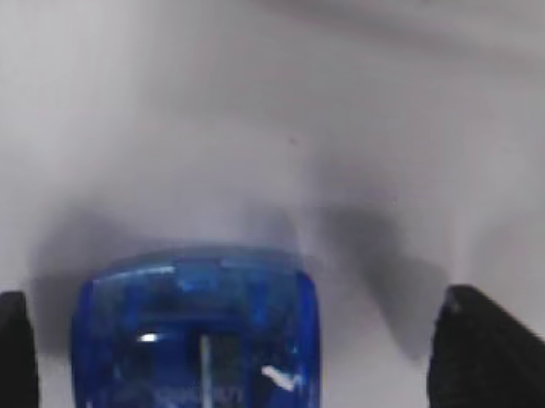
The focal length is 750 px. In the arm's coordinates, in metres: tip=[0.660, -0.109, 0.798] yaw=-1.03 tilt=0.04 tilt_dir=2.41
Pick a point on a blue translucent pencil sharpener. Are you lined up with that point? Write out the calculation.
Blue translucent pencil sharpener: pixel (197, 343)
Where the gripper would land: (228, 310)
Offset right in the picture ~ -0.004 m
Offset up in the picture ~ 0.005 m (measured parallel to the ground, though from here the point appears below the landing spot)
Picture right, in the arm's axes = (cos(yaw), sin(yaw)) = (cos(-1.03), sin(-1.03)) = (0.515, -0.857)
Picture up, in the arm's axes = (-sin(yaw), cos(yaw)) = (0.857, 0.515)
Move = offset right * picture right + offset up * picture up = -0.004 * (0.515, -0.857) + 0.005 * (0.857, 0.515) = (0.002, 0.006) m
New position = tip + move = (0.660, -0.109) + (0.002, 0.006) = (0.662, -0.103) m
Length of the move = sqrt(0.002**2 + 0.006**2) = 0.006 m
Lined up (within 0.02 m)? 0.006 < 0.02, so yes
